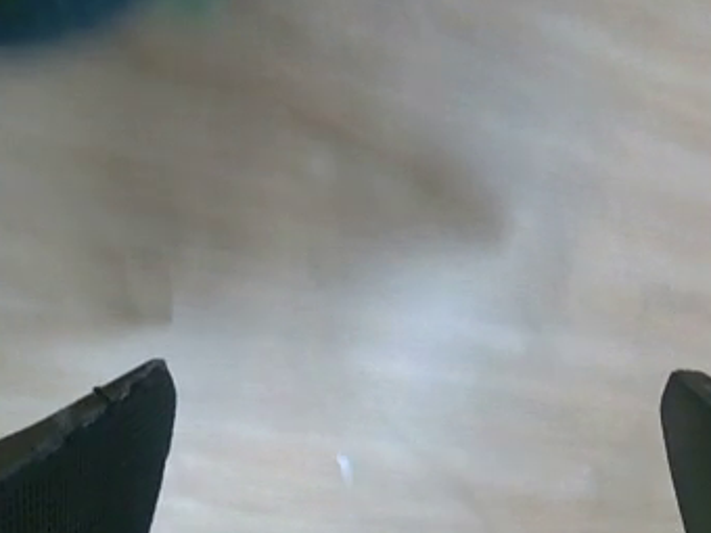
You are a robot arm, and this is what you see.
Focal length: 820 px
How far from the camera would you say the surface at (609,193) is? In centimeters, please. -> 18.1 cm.
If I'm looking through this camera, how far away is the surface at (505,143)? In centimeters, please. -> 17.0 cm.
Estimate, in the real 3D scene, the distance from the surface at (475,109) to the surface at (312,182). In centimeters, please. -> 3.6 cm.
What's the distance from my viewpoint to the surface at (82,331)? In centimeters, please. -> 16.5 cm.
